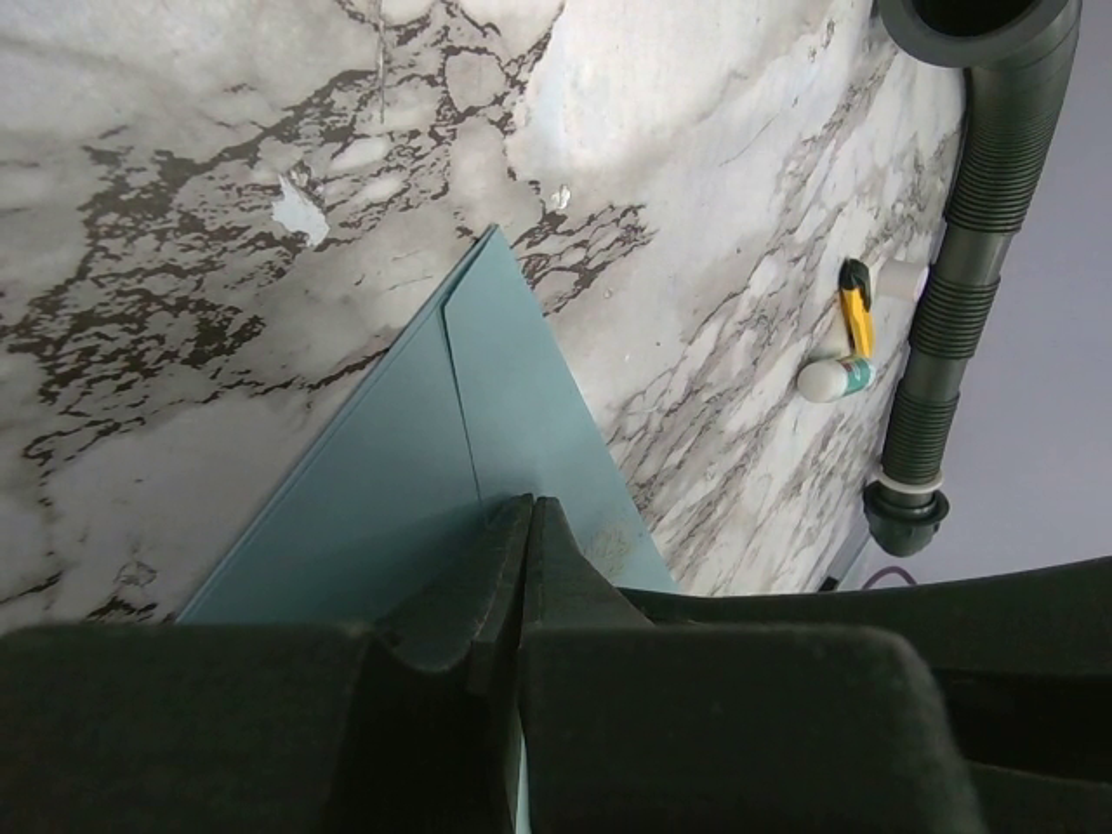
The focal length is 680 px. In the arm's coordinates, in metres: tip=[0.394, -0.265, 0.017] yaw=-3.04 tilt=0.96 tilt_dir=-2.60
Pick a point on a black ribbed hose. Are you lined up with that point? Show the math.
Black ribbed hose: at (1013, 47)
Where the gripper would land if lowered vertically: (531, 511)
Gap right in the picture ≈ 0.185 m
Gap up in the picture ≈ 0.089 m
Picture right, in the arm's axes = (cos(yaw), sin(yaw)) = (cos(-3.04), sin(-3.04)) = (-0.995, -0.101)
Picture up, in the arm's axes = (-sin(yaw), cos(yaw)) = (0.101, -0.995)
Move = gap right × picture right + gap up × picture up = 0.185 × (-0.995, -0.101) + 0.089 × (0.101, -0.995) = (-0.175, -0.107) m
New position = tip + move = (0.394, -0.265) + (-0.175, -0.107) = (0.219, -0.372) m
Distance to move = √((-0.175)² + (-0.107)²) = 0.205 m
Lined up (within 0.02 m)? 0.205 ≥ 0.02, so no
